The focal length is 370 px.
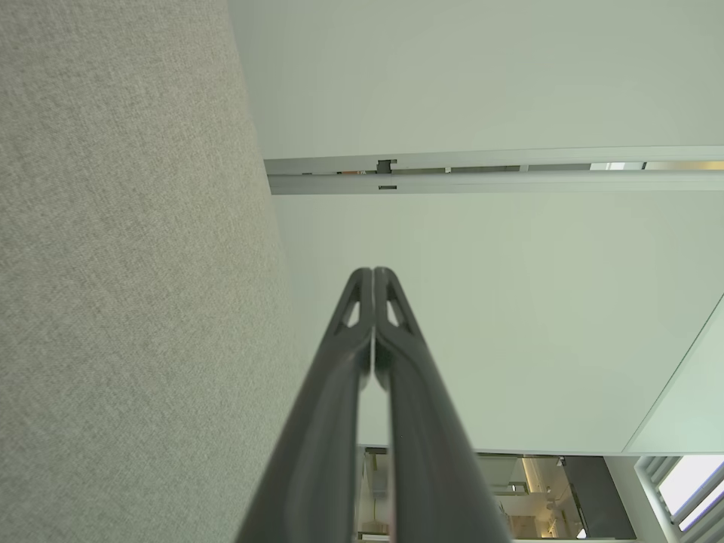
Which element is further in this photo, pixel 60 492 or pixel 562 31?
pixel 562 31

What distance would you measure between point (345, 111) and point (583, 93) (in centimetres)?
37.8

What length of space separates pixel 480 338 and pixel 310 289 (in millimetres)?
427

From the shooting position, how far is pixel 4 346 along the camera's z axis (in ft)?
0.428

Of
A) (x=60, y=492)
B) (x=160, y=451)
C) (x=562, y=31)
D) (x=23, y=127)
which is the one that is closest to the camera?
(x=23, y=127)

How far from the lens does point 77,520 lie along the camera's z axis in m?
0.160

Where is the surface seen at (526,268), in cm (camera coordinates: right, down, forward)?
(34.7, -0.8, 76.7)

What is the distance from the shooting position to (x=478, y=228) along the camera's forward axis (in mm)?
716

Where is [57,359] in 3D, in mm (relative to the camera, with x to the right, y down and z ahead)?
(-128, 37, 151)

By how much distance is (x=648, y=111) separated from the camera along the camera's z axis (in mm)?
568

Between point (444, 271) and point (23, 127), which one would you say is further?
point (444, 271)

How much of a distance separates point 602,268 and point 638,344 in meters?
0.288

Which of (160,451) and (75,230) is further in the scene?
(160,451)

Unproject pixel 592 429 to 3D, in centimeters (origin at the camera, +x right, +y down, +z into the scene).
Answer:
(71.2, 48.7, 112.4)

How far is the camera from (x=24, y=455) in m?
0.138

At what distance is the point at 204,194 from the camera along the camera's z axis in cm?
26.1

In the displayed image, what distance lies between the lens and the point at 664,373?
0.956 metres

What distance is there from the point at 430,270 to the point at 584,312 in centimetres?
37.9

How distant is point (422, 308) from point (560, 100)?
486 millimetres

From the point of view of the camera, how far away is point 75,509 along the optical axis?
16.0 centimetres

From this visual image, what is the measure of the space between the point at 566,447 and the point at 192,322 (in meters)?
1.330

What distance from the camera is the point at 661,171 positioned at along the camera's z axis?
0.634m

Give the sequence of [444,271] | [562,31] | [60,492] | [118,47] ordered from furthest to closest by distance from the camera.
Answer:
[444,271], [562,31], [118,47], [60,492]
